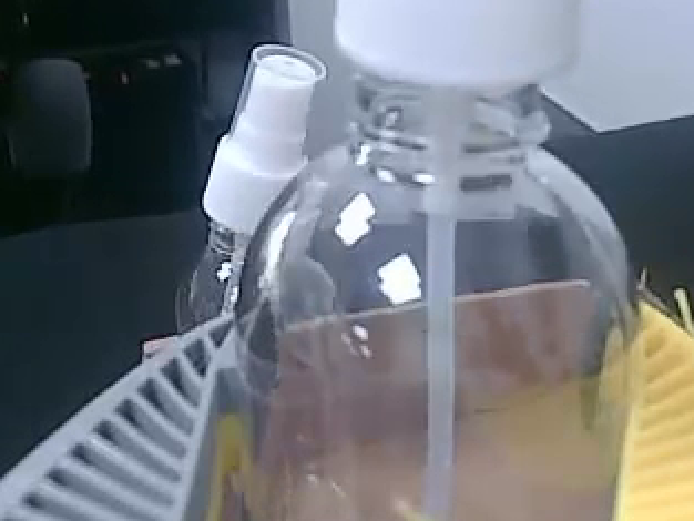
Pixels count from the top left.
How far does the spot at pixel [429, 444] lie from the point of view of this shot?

Approx. 10 centimetres.

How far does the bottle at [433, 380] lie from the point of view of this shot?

Approx. 10 centimetres.

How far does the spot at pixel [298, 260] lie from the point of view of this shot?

Approx. 10 centimetres.

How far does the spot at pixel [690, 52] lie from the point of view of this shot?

Approx. 112 centimetres.

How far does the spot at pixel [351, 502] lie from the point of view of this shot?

Approx. 10 centimetres.

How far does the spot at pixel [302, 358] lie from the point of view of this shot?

Approx. 10 centimetres.

